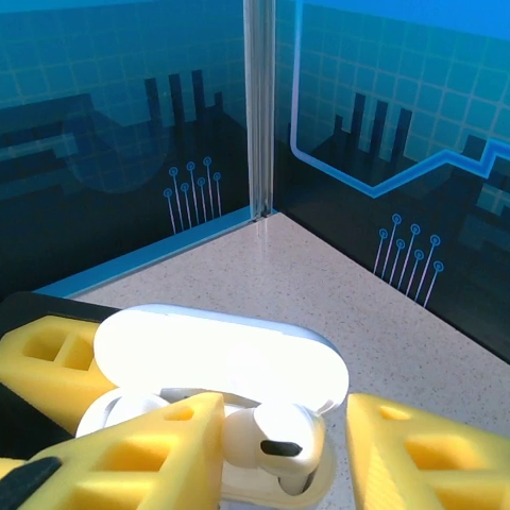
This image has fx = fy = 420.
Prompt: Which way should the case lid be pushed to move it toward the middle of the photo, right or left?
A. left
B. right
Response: B.

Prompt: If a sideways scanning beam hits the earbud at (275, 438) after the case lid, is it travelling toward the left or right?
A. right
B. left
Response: A.

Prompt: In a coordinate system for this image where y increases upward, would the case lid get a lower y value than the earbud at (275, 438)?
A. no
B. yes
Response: A.

